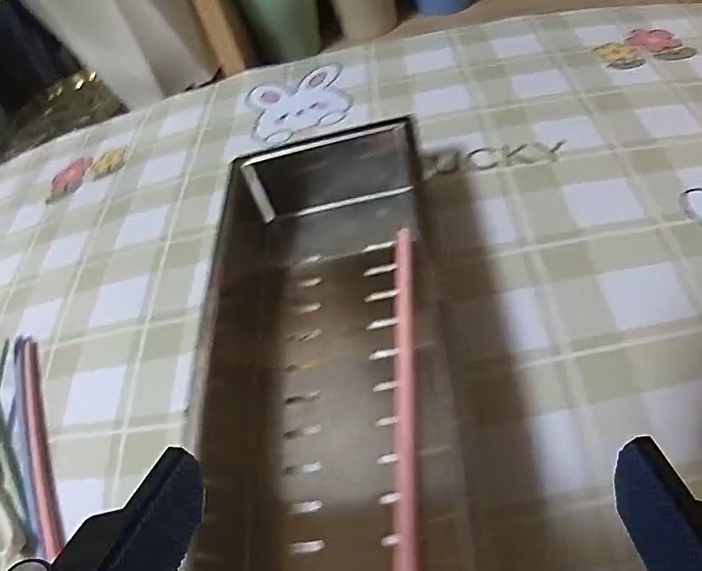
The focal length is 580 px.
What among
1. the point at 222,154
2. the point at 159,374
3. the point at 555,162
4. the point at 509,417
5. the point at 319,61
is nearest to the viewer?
the point at 509,417

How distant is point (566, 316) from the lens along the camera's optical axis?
22.8 cm

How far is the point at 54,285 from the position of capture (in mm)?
341

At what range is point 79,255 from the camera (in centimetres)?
35.3

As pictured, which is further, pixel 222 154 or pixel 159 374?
pixel 222 154

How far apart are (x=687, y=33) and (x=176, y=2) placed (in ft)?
1.367

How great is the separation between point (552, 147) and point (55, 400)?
30.0cm

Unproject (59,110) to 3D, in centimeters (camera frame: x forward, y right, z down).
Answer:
(62.4, -35.7, -21.2)

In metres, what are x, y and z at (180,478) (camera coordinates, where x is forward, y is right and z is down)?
(0.101, -0.032, 0.035)

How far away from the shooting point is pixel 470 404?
213 millimetres

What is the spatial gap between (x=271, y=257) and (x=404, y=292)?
7.9 cm

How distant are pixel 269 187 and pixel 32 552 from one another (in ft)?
0.708

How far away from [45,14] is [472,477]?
49.9cm

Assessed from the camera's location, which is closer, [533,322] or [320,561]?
[320,561]

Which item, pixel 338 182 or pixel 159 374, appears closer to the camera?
pixel 159 374

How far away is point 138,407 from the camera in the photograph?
257mm

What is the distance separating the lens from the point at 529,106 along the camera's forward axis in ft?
1.097

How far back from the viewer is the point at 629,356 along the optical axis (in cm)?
20.7

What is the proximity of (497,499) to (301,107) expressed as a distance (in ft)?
0.993

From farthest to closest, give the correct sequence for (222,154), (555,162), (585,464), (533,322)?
(222,154) → (555,162) → (533,322) → (585,464)

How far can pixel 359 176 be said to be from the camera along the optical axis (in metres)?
0.301

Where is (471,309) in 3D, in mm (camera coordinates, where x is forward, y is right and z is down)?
(243, 51, 10)

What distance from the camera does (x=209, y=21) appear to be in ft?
1.396
